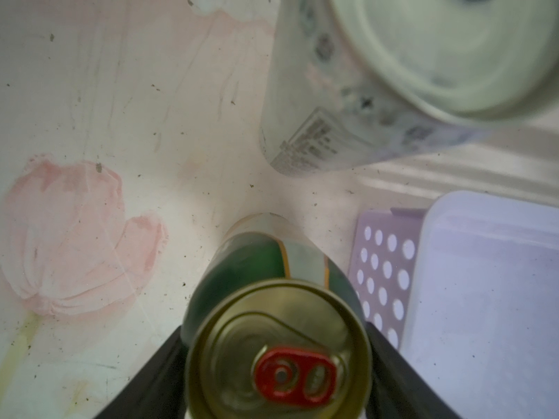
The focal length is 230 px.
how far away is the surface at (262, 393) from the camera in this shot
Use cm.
6.6 cm
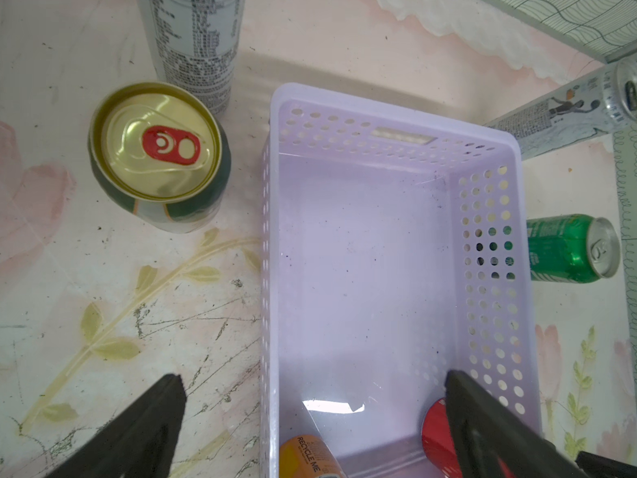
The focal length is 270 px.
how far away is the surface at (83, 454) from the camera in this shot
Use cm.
6.2 cm
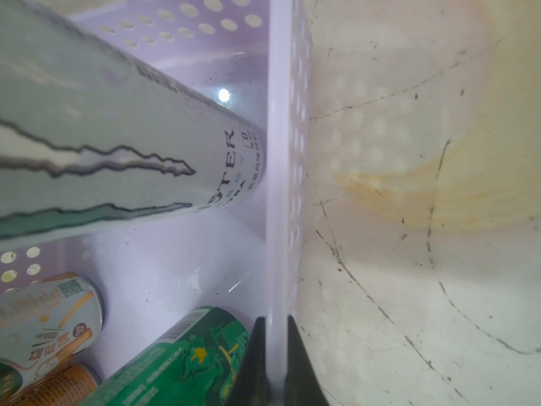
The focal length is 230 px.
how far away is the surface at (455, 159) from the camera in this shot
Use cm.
11.5 cm
